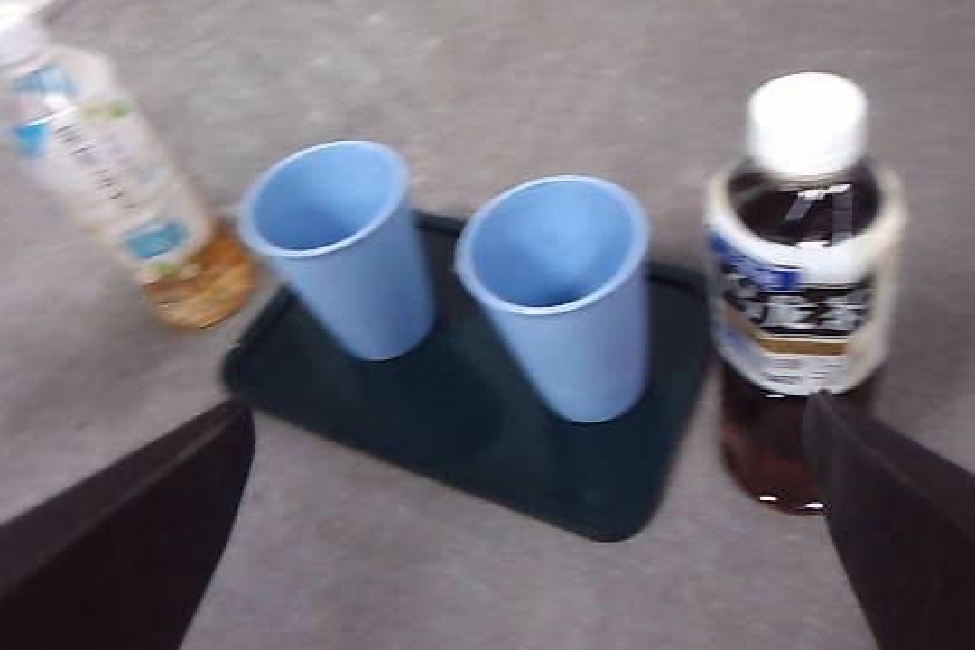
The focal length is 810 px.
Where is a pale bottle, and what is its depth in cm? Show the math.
Position in the image: (109, 181)
Opposite edges: (57, 200), (154, 130)
Apparent span = √((154 − 57)² + (200 − 130)²) = 120 px
True span ≈ 6.0 cm
Distance from the camera = focal length × true span ÷ apparent span = 810 × 6.0 ÷ 120 = 40.5 cm
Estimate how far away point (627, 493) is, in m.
0.384
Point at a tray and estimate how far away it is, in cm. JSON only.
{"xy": [481, 427], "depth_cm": 42.3}
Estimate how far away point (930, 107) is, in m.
0.530
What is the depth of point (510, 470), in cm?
40.3
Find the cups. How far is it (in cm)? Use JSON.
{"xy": [338, 248], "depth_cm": 38.2}
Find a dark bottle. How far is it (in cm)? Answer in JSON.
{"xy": [804, 291], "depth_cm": 25.9}
